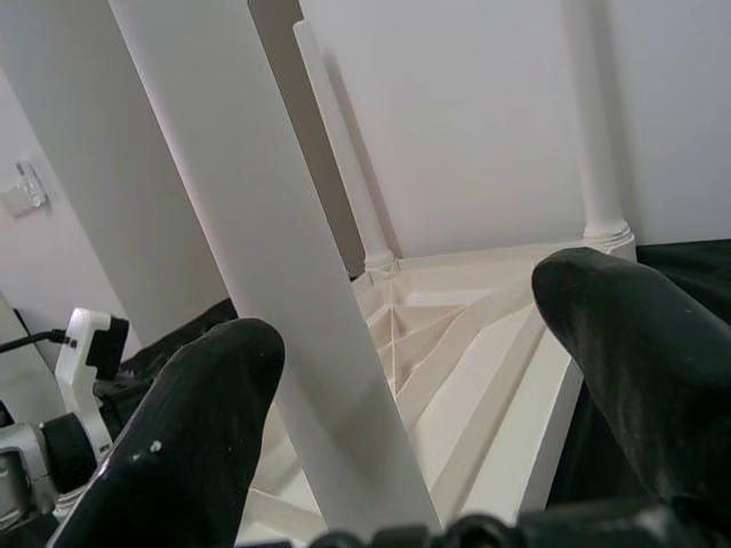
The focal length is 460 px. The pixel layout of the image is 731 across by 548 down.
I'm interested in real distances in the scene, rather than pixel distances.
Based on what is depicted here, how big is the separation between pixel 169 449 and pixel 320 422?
5.2cm

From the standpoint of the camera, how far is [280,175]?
0.10 meters

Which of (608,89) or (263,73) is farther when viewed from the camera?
(608,89)

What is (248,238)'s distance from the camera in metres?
0.10

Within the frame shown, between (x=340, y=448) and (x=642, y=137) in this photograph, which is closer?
(x=340, y=448)

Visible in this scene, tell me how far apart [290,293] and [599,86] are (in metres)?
0.53

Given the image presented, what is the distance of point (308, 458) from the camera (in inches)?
4.53

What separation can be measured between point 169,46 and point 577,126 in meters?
0.53

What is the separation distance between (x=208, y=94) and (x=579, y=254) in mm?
81

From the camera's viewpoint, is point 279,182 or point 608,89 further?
point 608,89

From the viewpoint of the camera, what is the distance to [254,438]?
0.274 ft

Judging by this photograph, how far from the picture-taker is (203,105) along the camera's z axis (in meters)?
0.10

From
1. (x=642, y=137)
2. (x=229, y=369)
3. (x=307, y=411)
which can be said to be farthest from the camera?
(x=642, y=137)

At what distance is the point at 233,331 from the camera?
0.09 m

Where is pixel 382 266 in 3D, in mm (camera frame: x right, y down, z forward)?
(26, -5, 745)

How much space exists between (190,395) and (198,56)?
0.07 meters

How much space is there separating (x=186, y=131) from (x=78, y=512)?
69 millimetres

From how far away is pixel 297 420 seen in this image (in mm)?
113

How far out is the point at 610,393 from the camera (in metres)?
0.07

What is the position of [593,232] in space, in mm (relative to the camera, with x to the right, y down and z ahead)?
(272, -44, 552)

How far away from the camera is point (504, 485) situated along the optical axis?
320mm

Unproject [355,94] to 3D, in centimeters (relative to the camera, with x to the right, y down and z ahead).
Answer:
(-1.5, -25.7, 67.7)

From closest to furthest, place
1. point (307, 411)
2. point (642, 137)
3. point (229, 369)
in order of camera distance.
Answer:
point (229, 369) < point (307, 411) < point (642, 137)
